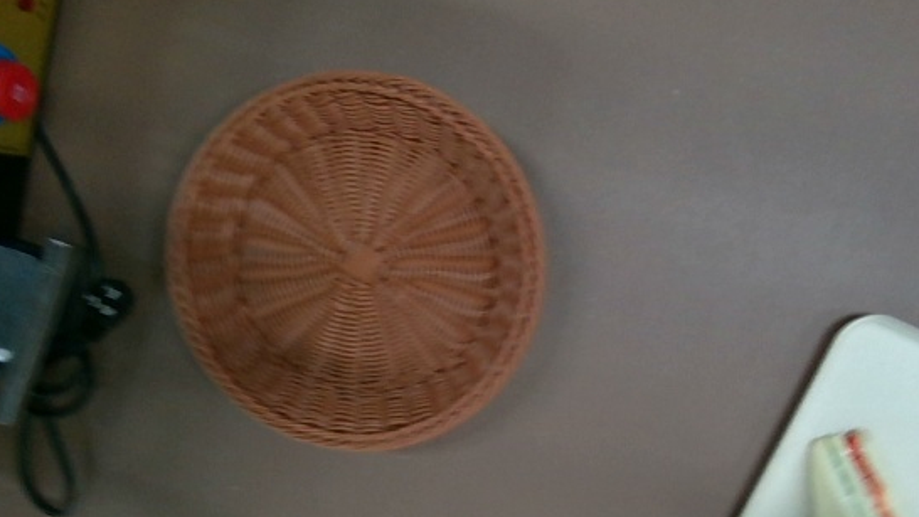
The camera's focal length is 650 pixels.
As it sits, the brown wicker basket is 5.1 cm tall.
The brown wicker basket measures 29.1 cm across.
